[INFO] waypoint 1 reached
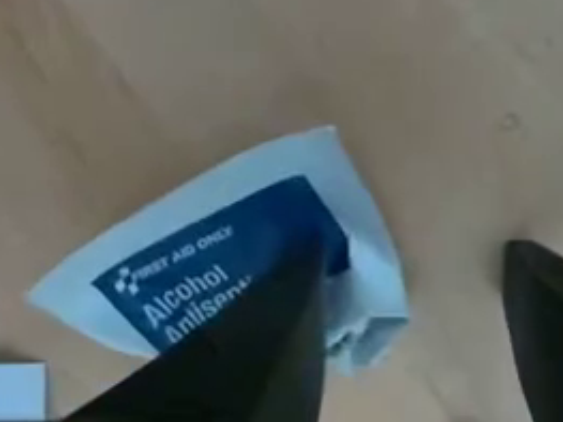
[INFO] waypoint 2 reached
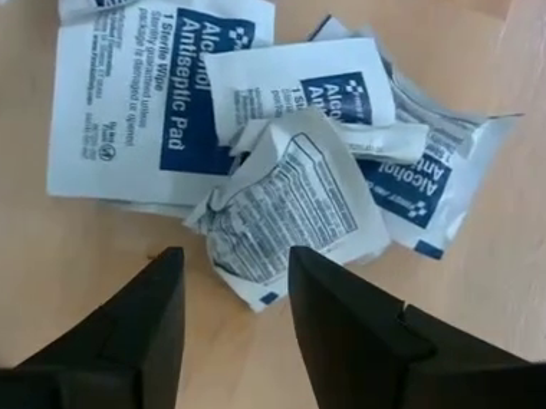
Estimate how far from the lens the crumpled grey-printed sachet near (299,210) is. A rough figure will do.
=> 4 inches
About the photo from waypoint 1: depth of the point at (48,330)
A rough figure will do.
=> 5 inches
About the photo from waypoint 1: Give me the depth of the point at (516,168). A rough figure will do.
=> 4 inches
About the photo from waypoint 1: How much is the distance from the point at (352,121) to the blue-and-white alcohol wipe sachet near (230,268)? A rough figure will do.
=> 1 inch
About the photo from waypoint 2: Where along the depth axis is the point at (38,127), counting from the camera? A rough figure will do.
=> 4 inches
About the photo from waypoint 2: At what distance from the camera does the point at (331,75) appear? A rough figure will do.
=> 5 inches
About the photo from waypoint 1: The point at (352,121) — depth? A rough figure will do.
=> 4 inches
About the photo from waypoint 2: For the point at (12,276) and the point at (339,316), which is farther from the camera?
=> the point at (12,276)
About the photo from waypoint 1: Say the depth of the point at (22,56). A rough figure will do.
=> 4 inches
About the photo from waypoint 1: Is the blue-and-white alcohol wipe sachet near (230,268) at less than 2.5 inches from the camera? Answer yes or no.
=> no
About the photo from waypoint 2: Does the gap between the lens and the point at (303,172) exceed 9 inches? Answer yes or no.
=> no
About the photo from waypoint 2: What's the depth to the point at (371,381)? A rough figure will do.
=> 3 inches
